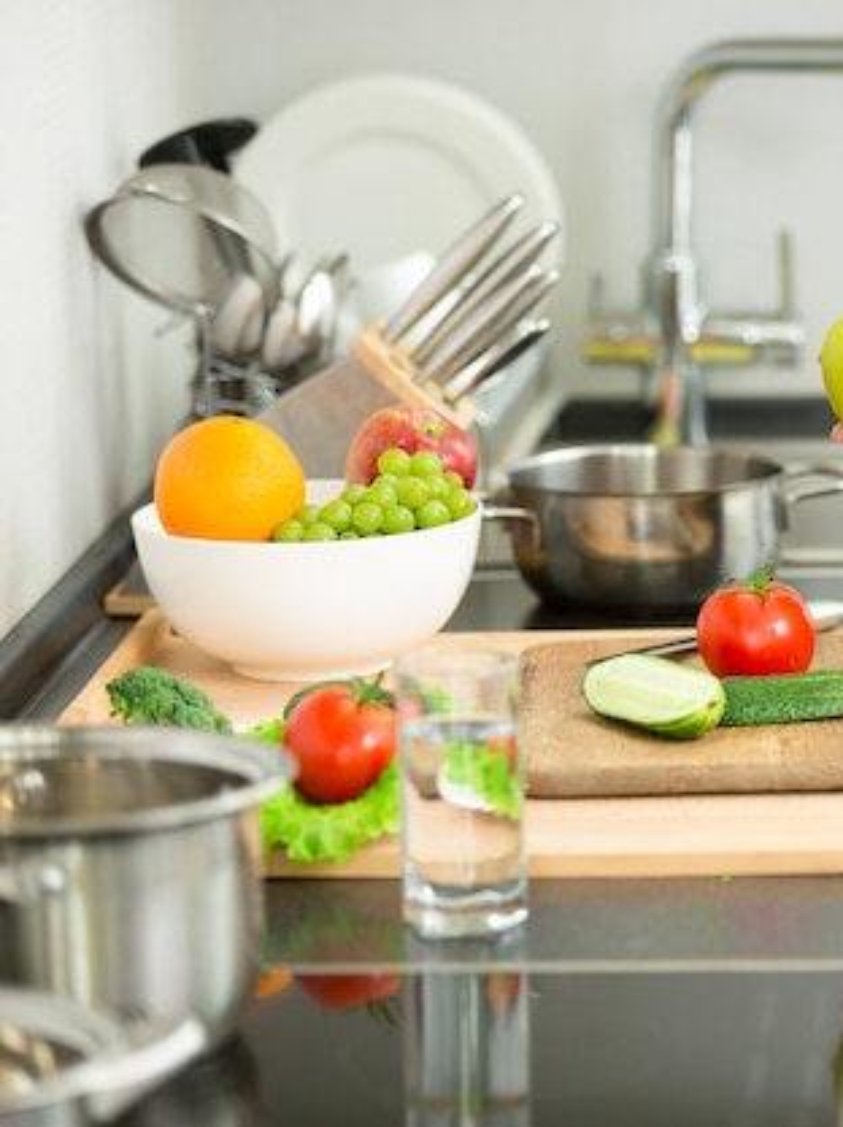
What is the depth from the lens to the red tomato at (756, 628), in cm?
200.8
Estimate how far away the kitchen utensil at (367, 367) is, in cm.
237.8
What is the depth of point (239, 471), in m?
2.034
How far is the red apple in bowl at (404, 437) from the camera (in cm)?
220.8
